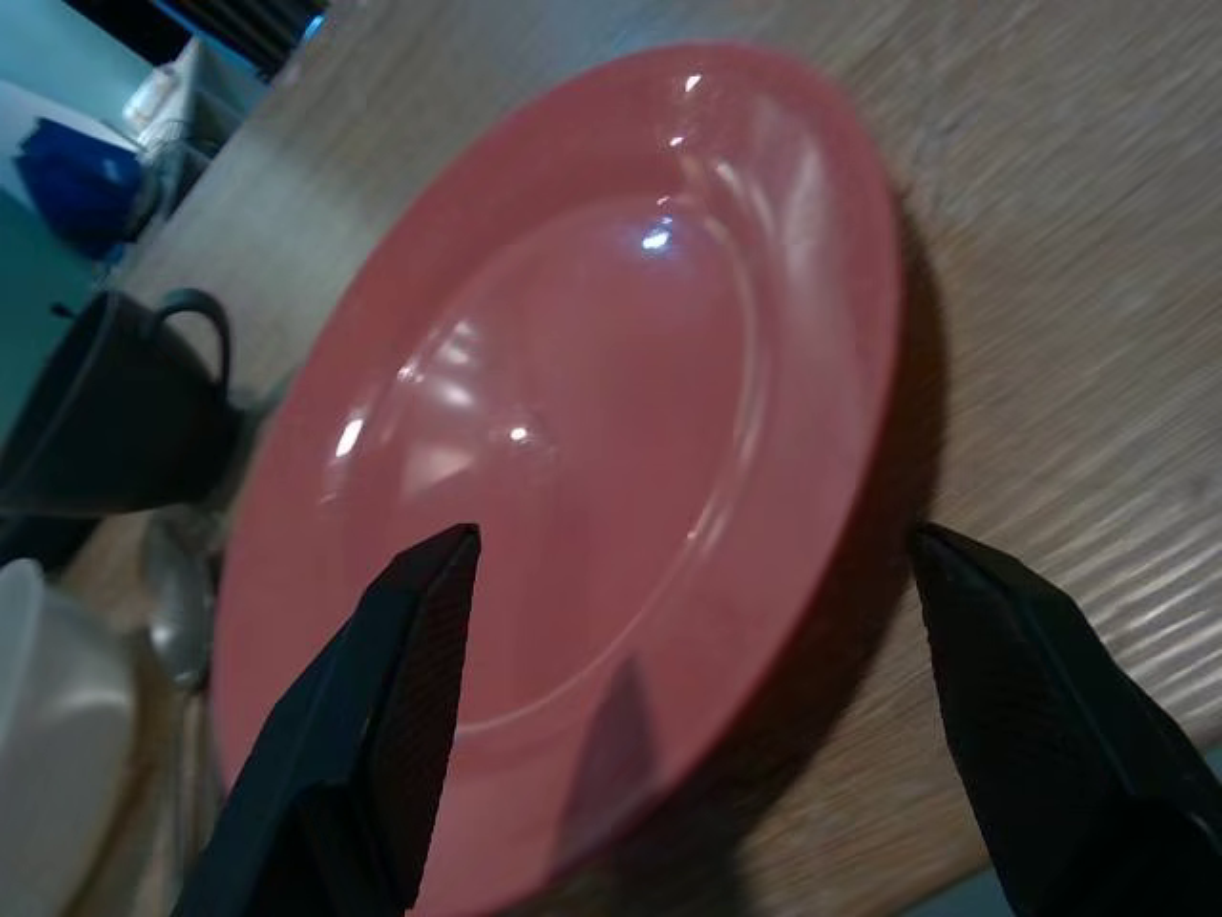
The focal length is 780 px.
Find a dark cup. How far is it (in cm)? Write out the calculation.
Position in the image: (125, 428)
Edges: (120, 295), (120, 511)
Span in the image = 511 - 295 = 216 px
True span ≈ 8.2 cm
Depth = focal length * true span / span in the image = 780 * 8.2 / 216 = 29.6 cm
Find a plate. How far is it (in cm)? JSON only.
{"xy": [613, 352], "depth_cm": 17.3}
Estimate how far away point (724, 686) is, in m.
0.11
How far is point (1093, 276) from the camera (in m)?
0.11
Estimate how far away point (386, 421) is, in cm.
23.1
